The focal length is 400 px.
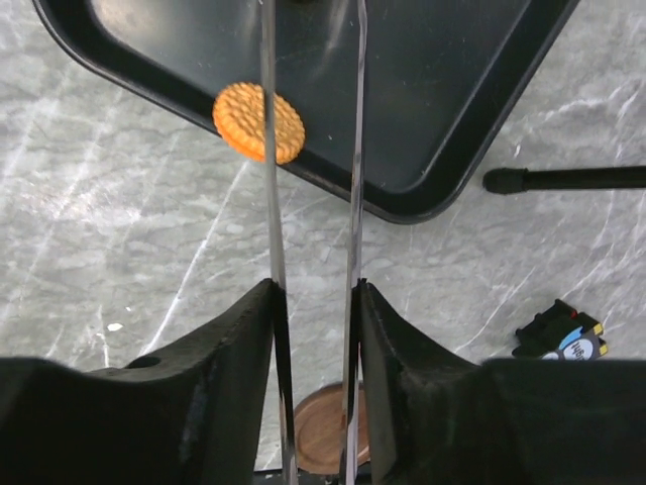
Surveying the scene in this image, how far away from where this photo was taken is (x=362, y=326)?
12.5 centimetres

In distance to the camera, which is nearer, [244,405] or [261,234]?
[244,405]

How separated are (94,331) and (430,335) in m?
0.24

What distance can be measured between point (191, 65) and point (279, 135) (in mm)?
62

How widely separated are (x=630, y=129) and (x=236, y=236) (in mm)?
297

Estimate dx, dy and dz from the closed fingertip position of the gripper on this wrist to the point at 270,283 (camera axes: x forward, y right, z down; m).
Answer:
(-0.007, -0.016, -0.003)

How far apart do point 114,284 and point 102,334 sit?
36mm

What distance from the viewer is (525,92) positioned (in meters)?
0.26

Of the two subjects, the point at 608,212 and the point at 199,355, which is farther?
the point at 608,212

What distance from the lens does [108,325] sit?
246 mm

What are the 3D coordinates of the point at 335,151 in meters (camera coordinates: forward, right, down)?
(0.243, 0.003, -0.054)

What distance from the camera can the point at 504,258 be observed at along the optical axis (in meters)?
0.30

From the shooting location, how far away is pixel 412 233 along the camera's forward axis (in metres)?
0.28

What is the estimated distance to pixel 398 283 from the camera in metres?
0.29

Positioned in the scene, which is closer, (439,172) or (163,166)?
(163,166)

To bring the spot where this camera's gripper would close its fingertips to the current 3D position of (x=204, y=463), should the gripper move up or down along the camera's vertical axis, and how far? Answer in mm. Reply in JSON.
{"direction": "down", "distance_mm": 22}

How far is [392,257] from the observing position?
0.28 metres

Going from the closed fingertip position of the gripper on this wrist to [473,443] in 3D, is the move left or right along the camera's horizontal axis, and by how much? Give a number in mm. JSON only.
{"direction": "right", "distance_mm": 19}

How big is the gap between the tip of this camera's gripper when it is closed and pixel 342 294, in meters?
0.13

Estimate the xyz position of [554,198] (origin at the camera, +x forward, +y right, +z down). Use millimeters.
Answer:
(297, 169, -32)

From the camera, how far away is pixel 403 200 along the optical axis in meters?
0.26

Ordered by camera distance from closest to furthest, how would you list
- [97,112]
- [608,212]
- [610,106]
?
[97,112], [610,106], [608,212]

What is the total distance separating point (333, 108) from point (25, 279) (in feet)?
0.66

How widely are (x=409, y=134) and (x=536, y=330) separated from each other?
0.20 metres

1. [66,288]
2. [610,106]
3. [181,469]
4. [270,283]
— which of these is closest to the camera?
[181,469]

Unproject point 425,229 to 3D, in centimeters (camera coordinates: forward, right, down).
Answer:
(27.9, 6.7, -0.7)

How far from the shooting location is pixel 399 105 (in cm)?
24.2
